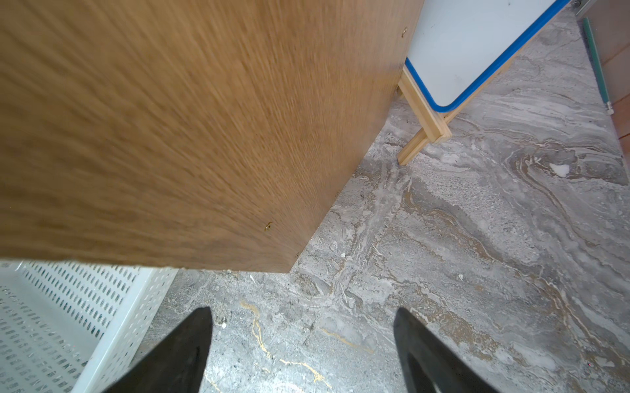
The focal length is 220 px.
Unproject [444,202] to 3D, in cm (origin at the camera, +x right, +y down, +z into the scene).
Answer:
(19.5, 1.1, 30.3)

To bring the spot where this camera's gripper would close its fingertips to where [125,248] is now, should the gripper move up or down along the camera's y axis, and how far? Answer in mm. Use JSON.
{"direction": "up", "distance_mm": 35}

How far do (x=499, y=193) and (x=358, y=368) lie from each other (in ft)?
0.918

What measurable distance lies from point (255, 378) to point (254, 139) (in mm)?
299

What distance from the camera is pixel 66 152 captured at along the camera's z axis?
0.148ft

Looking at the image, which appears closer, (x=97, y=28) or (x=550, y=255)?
(x=97, y=28)

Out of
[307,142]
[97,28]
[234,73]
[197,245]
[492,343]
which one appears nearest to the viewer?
[97,28]

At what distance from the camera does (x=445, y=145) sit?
32.9 cm

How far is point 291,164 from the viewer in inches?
5.41

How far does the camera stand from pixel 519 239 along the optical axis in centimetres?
27.5

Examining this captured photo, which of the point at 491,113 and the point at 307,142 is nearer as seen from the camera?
the point at 307,142

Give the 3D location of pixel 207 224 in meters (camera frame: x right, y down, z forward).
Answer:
(-0.042, 0.012, 0.096)

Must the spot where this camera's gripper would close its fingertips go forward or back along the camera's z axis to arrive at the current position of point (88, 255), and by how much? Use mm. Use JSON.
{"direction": "back", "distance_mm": 36}

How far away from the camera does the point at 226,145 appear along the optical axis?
8.3cm

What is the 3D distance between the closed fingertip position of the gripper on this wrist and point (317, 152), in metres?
0.106

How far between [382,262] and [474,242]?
11.9 cm

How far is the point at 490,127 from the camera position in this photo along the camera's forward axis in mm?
326

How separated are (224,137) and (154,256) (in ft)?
0.155

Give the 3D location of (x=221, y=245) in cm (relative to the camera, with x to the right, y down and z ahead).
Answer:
(-4.3, 2.5, 11.5)

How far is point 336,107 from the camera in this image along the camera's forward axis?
0.153 m

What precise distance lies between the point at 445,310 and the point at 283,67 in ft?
1.005

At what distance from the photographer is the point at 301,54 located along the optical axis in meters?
0.093

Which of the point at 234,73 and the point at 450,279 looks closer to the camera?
the point at 234,73

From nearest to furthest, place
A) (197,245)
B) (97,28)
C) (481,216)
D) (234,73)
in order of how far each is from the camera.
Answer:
(97,28) → (234,73) → (197,245) → (481,216)

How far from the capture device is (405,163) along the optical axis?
0.322 meters

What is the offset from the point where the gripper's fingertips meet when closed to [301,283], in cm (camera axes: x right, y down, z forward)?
(-0.3, 6.2, 20.5)

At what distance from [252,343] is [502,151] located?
0.424m
